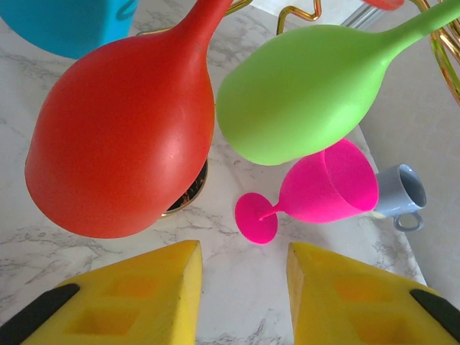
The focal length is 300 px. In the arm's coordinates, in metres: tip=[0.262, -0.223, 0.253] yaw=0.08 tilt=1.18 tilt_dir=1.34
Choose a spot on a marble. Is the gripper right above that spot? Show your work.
Marble: at (245, 313)
Going straight down, the gripper lands at: (85, 312)
Error right in the image ~ 0.173 m
Error up in the image ~ 0.011 m
Image right, in the arm's axes = (cos(yaw), sin(yaw)) = (cos(0.08), sin(0.08)) = (0.997, 0.080)
Image up, in the arm's axes = (-sin(yaw), cos(yaw)) = (-0.080, 0.997)
Move = error right * image right + error up * image up = 0.173 * (0.997, 0.080) + 0.011 * (-0.080, 0.997) = (0.172, 0.025) m
Goal = tip + move = (0.262, -0.223) + (0.172, 0.025) = (0.434, -0.198) m
Length of the move = sqrt(0.172**2 + 0.025**2) = 0.174 m
Lined up (within 0.02 m)? 0.174 >= 0.02, so no
